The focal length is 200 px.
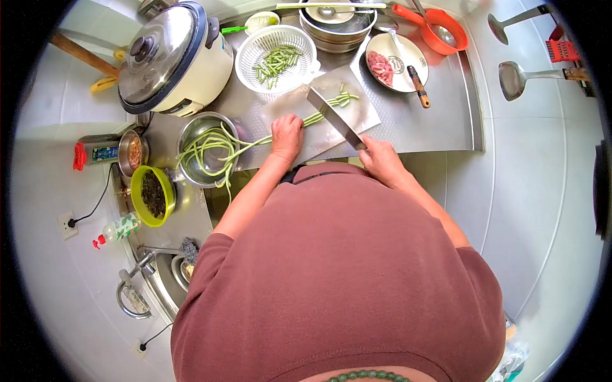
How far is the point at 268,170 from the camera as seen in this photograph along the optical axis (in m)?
0.421

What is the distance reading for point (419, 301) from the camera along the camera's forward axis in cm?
13.9

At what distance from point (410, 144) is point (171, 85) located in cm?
63.5

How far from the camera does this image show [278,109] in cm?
50.2

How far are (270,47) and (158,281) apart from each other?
3.687 feet

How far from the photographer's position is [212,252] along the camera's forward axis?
0.266 metres

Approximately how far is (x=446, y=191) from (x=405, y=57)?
618 millimetres

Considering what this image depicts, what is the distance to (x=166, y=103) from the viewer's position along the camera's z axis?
0.341 m

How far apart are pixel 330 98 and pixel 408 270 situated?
1.530 feet

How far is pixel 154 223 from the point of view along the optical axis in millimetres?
518

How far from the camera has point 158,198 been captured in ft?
1.741

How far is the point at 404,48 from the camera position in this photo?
407 millimetres

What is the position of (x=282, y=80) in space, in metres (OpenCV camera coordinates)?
(-0.080, -0.310, 0.485)

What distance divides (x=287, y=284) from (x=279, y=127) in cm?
36.2

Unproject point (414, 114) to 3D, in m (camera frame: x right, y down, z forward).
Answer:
(0.321, -0.237, 0.514)

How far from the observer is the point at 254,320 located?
0.468 ft

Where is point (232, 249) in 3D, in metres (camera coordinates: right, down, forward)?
(-0.098, 0.074, 0.223)
